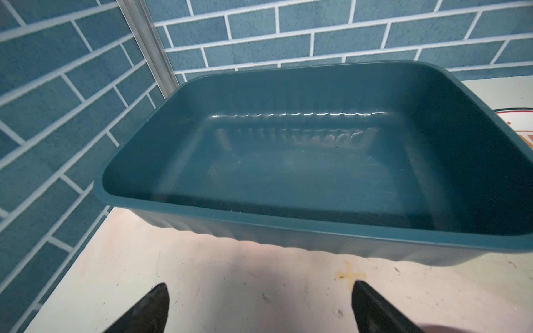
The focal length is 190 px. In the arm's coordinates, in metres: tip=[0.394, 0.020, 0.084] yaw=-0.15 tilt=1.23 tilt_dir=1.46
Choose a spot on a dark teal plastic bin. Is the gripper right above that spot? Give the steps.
Dark teal plastic bin: at (317, 173)
Where the gripper would land: (268, 320)
Gap right in the image ≈ 0.068 m
Gap up in the image ≈ 0.138 m
Image right, in the arm's axes = (cos(yaw), sin(yaw)) = (cos(-0.15), sin(-0.15)) = (0.989, -0.149)
Image up, in the arm's axes = (-sin(yaw), cos(yaw)) = (0.149, 0.989)
Move = gap right × image right + gap up × image up = 0.068 × (0.989, -0.149) + 0.138 × (0.149, 0.989) = (0.088, 0.126) m
Goal = tip + move = (0.394, 0.020) + (0.088, 0.126) = (0.482, 0.146) m
Length of the move = √(0.088² + 0.126²) = 0.154 m
Lined up (within 0.02 m)? 0.154 ≥ 0.02, so no
